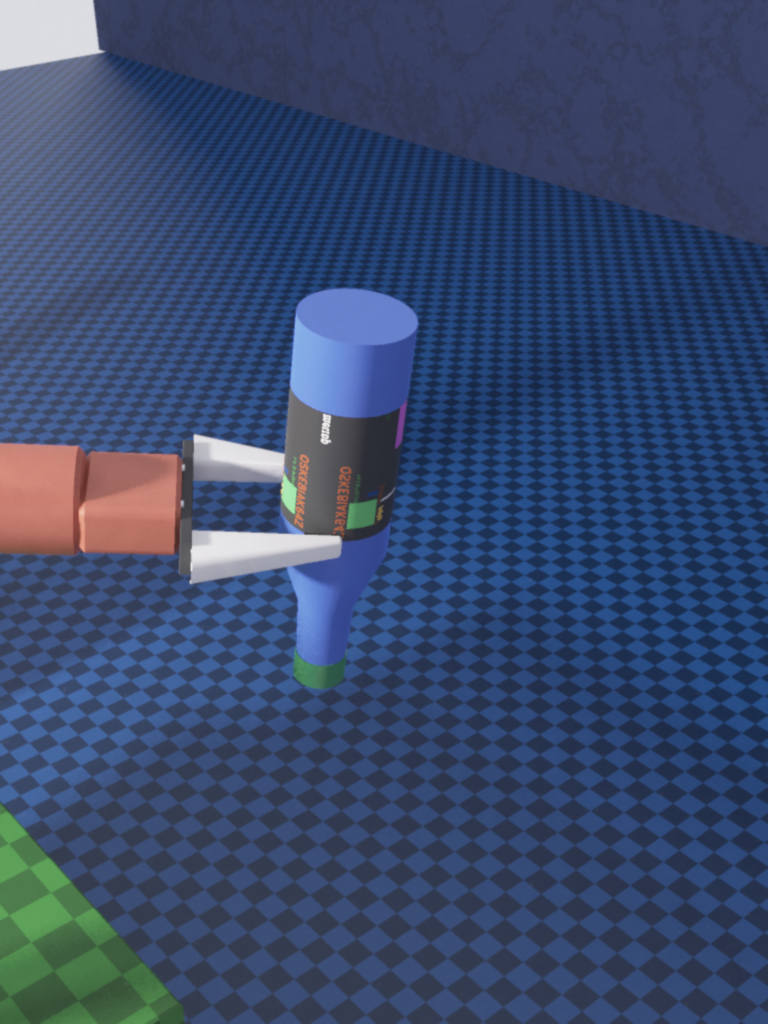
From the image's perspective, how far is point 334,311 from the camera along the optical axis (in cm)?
68.8

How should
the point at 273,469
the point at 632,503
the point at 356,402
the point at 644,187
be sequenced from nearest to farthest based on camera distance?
the point at 356,402 → the point at 273,469 → the point at 632,503 → the point at 644,187

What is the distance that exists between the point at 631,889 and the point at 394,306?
4.200 ft

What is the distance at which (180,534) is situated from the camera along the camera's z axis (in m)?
0.701

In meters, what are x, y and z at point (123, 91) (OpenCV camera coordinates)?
(-1.025, -1.655, 5.511)

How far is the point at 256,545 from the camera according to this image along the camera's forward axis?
70.5 centimetres

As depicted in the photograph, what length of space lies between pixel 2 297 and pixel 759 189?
2039mm

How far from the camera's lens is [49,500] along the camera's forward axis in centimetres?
70.2

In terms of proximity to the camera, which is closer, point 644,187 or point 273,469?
point 273,469

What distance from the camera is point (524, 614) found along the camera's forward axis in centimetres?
233.3

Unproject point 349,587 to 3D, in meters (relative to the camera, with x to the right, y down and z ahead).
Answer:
(-0.019, 0.041, 0.752)

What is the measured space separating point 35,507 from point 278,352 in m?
2.612

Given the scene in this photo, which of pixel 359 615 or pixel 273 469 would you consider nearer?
pixel 273 469

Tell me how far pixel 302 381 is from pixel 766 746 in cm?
152.5

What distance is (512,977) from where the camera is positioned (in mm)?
1675

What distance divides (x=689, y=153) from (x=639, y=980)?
2812 mm

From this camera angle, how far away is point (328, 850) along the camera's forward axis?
6.118 feet

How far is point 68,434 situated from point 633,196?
2003 millimetres

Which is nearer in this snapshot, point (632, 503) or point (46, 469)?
point (46, 469)

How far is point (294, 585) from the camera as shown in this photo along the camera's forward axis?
0.767m

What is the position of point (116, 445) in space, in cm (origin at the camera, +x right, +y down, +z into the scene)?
(-55.2, -13.7, 289.1)

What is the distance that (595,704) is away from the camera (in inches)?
83.57

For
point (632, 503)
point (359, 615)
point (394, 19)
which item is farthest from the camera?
point (394, 19)
